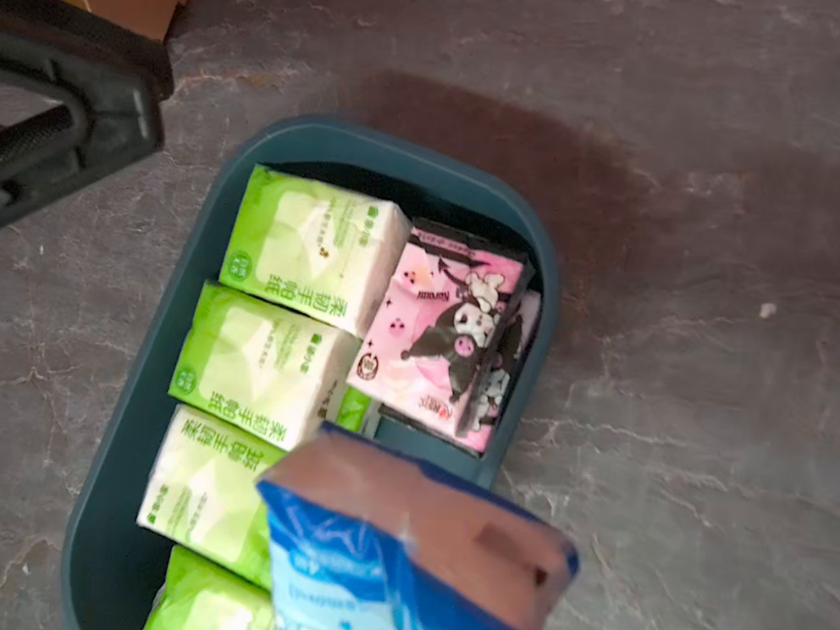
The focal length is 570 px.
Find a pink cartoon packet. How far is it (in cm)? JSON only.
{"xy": [459, 280], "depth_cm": 22.3}
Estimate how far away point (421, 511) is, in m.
0.087
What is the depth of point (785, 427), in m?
0.246
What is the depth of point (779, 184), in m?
0.256
